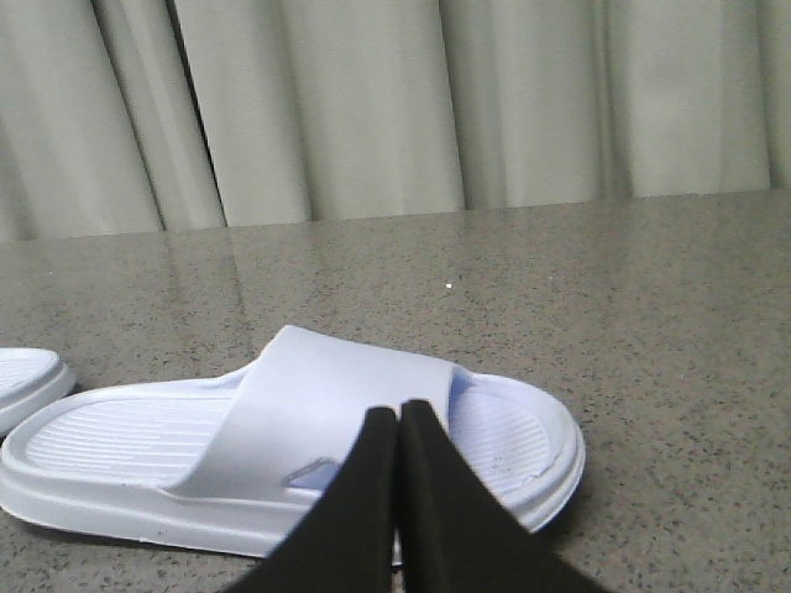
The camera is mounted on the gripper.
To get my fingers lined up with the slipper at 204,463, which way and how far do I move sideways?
left: 2.6 inches

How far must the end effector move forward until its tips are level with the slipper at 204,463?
3.0 inches

